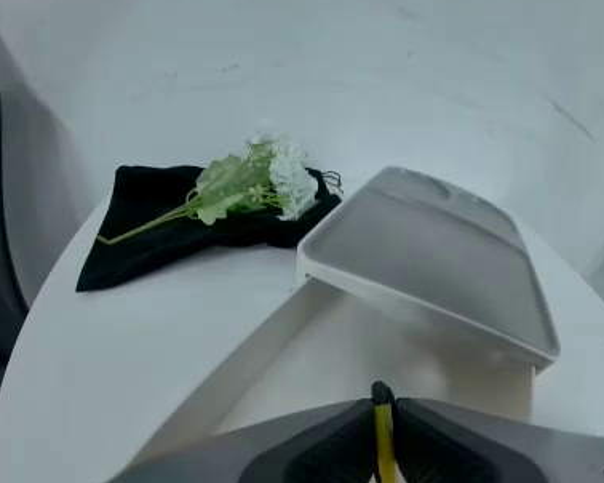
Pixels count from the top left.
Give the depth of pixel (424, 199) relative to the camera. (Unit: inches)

9.8 inches

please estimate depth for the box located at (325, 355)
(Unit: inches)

6.3 inches

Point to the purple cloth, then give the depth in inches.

Not in the image

